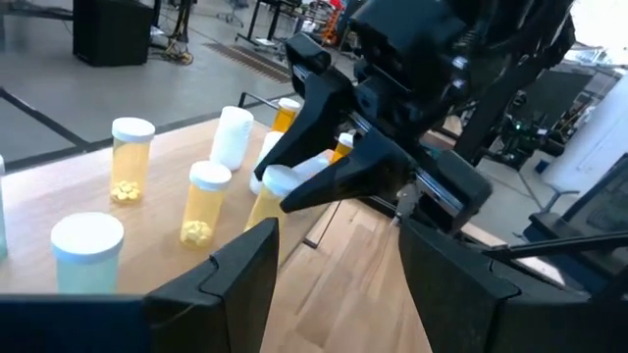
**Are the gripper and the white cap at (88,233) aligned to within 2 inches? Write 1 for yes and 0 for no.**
0

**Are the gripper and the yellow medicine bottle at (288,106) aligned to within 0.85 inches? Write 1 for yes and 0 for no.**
0

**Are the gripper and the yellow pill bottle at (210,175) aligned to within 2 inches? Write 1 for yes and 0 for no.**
0

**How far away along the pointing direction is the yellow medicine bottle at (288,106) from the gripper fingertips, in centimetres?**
31.6 centimetres along the approach axis.

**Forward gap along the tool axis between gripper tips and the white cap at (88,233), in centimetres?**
The white cap at (88,233): 2.4 centimetres.

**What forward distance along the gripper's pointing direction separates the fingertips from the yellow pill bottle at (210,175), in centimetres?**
10.1 centimetres more.

